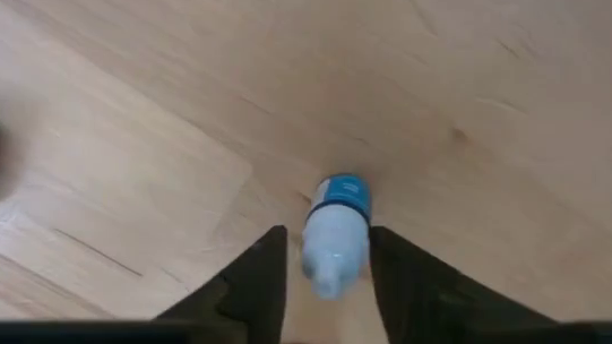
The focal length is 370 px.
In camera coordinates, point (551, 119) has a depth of 4 in.
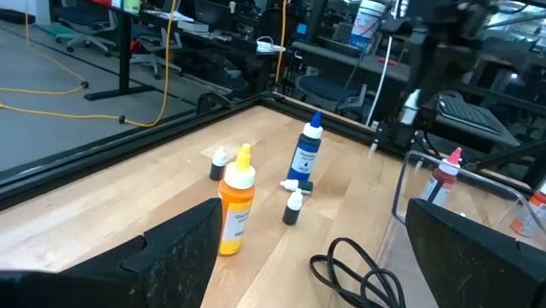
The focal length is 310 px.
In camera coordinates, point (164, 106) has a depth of 111 in.
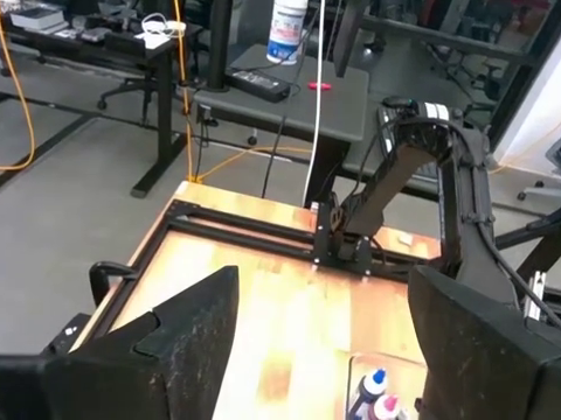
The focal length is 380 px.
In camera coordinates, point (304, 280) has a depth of 29 in.
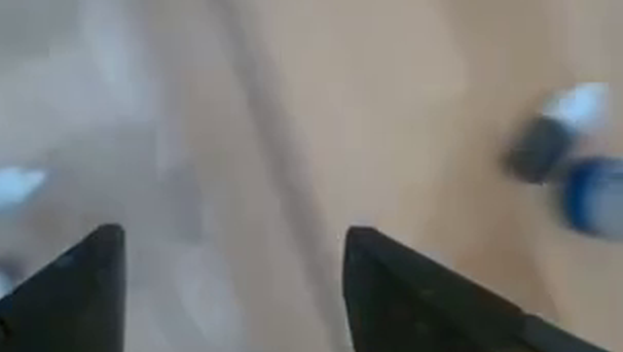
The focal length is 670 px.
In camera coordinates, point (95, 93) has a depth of 10 in.
